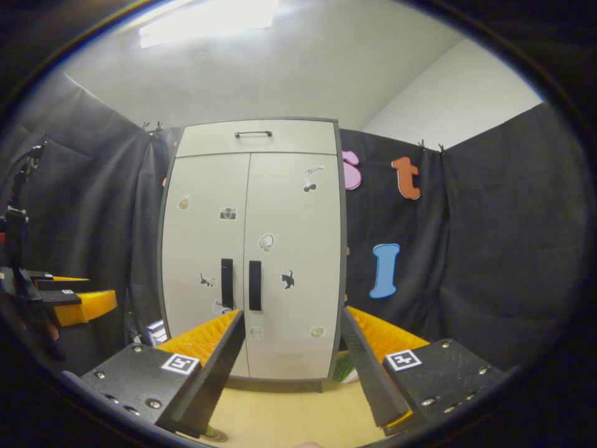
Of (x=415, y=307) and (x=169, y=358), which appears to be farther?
(x=415, y=307)

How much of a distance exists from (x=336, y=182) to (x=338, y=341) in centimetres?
52.7

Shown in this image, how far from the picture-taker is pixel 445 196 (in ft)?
3.174

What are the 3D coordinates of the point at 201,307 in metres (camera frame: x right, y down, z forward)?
(-0.271, 0.263, 0.466)

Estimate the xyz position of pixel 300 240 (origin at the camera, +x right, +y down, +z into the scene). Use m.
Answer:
(0.006, 0.048, 0.514)

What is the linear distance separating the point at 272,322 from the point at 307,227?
306 mm

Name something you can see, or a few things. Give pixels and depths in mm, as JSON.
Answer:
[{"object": "cabinet", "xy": [251, 249], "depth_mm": 498}]

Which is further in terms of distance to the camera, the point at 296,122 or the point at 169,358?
the point at 296,122

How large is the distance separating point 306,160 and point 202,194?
32.0cm

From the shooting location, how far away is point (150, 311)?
708 millimetres

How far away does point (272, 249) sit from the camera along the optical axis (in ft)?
1.651

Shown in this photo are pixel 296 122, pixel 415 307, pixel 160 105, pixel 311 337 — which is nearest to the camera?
pixel 311 337

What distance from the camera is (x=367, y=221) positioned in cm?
93.8

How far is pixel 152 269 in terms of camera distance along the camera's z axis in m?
0.762

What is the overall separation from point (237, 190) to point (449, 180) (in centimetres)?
121.5

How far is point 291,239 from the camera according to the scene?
1.680 ft

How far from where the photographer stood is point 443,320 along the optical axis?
816mm

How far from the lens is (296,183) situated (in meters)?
0.539
